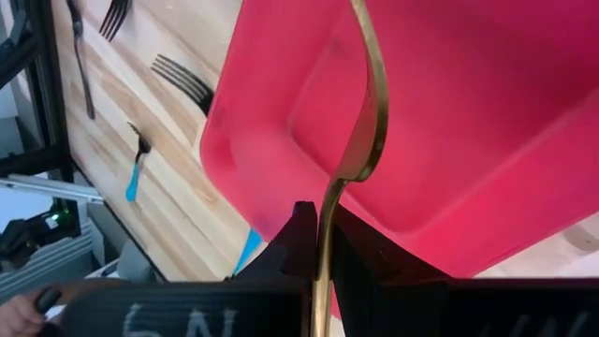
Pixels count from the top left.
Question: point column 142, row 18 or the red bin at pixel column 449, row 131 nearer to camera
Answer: The red bin at pixel column 449, row 131

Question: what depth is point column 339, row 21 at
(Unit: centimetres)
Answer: About 16.3 centimetres

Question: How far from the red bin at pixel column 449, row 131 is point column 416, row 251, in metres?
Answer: About 0.075 metres

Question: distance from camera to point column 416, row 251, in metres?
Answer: About 0.182 metres

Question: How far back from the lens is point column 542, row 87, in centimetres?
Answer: About 12.3 centimetres

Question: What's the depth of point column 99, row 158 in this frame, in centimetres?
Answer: About 47.0 centimetres

